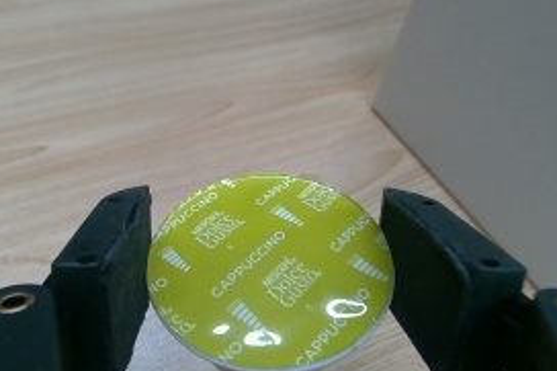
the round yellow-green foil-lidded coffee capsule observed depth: 3 in
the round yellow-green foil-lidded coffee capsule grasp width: 2 in
